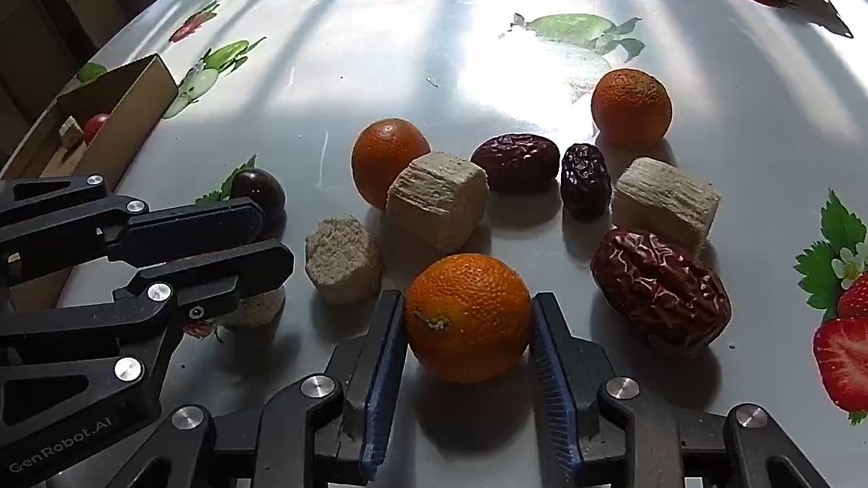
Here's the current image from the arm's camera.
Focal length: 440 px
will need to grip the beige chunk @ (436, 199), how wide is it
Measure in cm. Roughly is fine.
3 cm
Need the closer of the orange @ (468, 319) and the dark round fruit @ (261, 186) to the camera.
The orange
